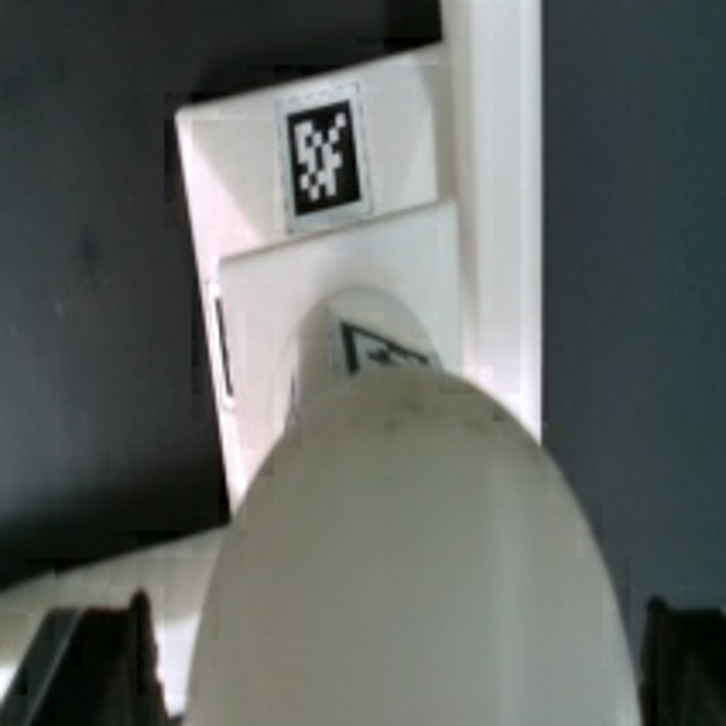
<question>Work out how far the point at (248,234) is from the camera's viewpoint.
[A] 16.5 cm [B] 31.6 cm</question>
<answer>A</answer>
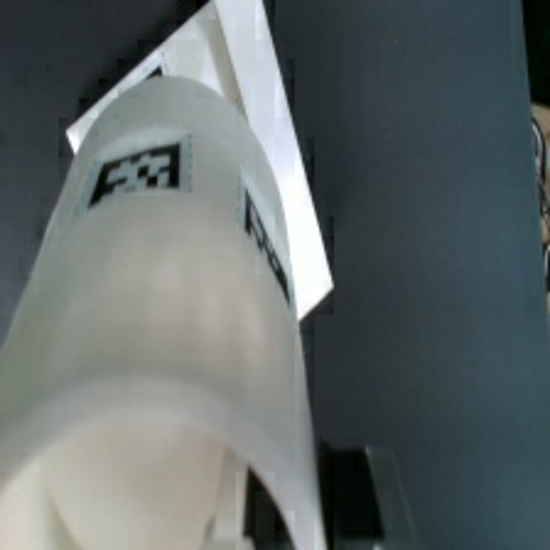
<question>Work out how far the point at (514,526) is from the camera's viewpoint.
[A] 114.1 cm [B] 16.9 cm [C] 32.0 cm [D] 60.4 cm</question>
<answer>C</answer>
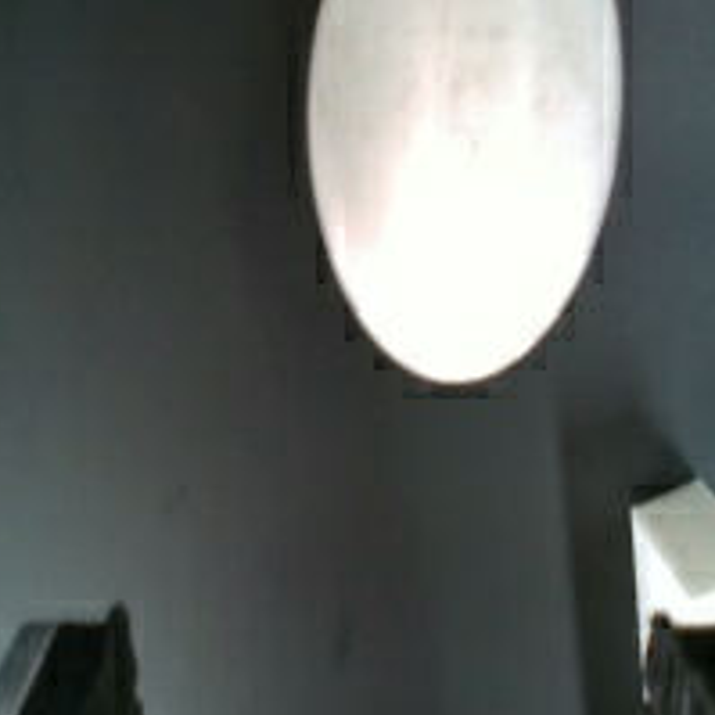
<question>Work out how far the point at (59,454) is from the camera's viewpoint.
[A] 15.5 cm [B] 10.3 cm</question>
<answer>A</answer>
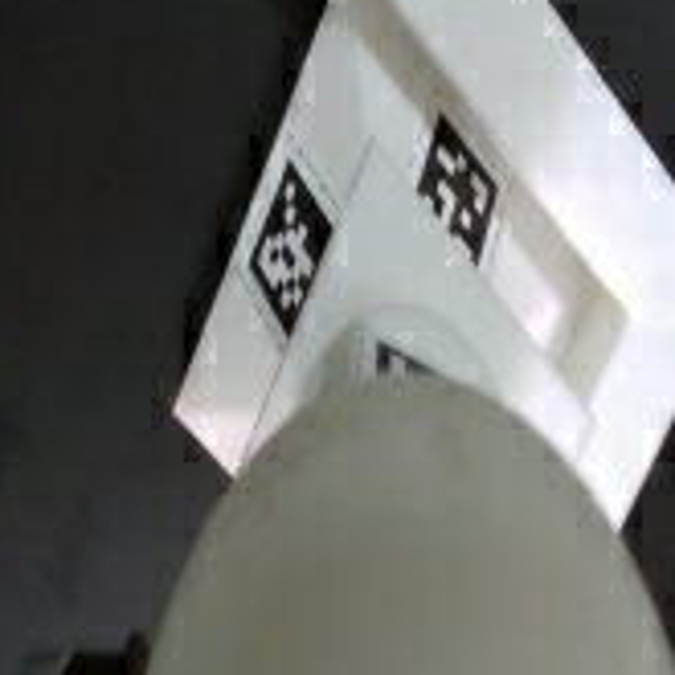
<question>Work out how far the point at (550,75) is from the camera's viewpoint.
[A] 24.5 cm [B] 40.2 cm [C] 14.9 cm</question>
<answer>C</answer>
